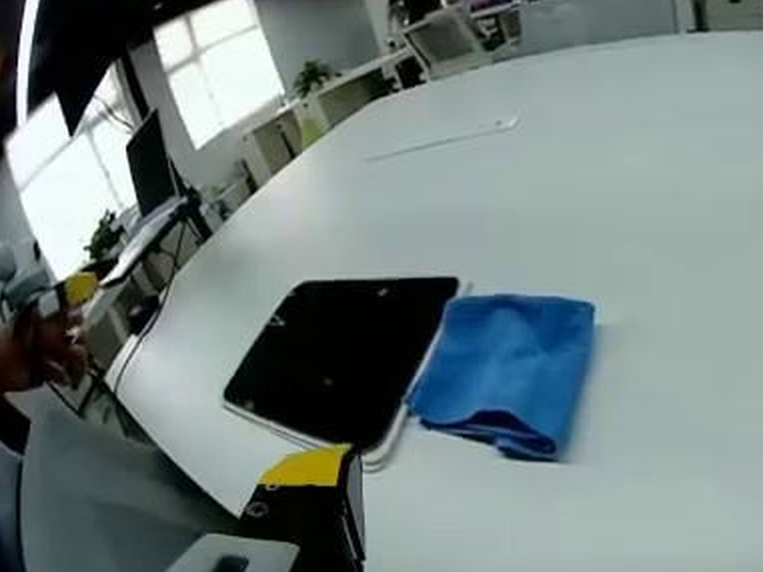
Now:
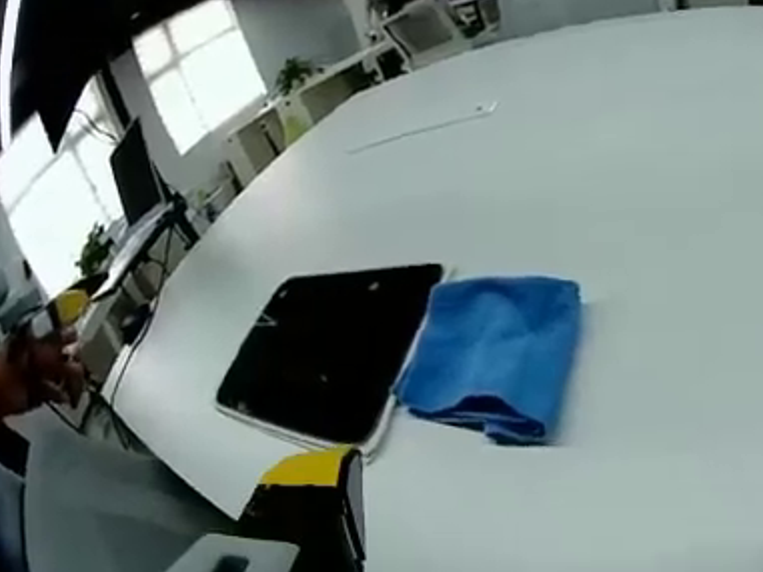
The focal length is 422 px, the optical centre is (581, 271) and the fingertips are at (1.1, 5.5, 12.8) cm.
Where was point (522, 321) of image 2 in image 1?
[535, 340]
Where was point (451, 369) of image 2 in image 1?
[463, 383]
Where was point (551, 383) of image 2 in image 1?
[563, 401]
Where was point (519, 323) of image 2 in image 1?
[533, 342]
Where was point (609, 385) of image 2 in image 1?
[620, 405]
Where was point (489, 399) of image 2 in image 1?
[501, 413]
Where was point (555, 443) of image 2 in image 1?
[565, 459]
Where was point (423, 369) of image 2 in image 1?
[435, 381]
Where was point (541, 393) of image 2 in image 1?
[553, 410]
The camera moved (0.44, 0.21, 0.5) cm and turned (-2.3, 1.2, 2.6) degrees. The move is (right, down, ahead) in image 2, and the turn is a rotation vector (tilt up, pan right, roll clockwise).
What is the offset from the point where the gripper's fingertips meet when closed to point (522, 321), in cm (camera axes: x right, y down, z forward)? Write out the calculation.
Match in image 1: (535, 340)
Lens distortion: small
With the camera's turn undone = (535, 340) rotated by (2.3, -1.2, -2.6) degrees = (529, 325)
Disparity in x = 529 - 522 = 7 px, too small to triangulate
Depth by eye ≈ 23.6 cm
Right of the camera = (x - centre x) * depth / focal length = (522 - 581) * 23.6 / 422 = -3.3 cm
Down from the camera = (y - centre y) * depth / focal length = (321 - 271) * 23.6 / 422 = 2.8 cm
Offset = (right, down, depth) - fingertips = (-3.3, 2.8, 23.6) - (1.1, 5.5, 12.8) = (-4.4, -2.7, 10.8) cm
Between the fingers? no
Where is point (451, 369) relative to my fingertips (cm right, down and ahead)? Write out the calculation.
Match in image 1: (463, 383)
Lens distortion: small
With the camera's turn undone = (463, 383) rotated by (2.3, -1.2, -2.6) degrees = (459, 371)
Disparity in x = 459 - 451 = 8 px, too small to triangulate
Depth by eye ≈ 22.9 cm
Right of the camera ≈ -7.4 cm
Down from the camera ≈ 5.6 cm
Offset = (right, down, depth) - fingertips = (-7.4, 5.6, 22.9) - (1.1, 5.5, 12.8) = (-8.5, 0.1, 10.1) cm
Between the fingers? no
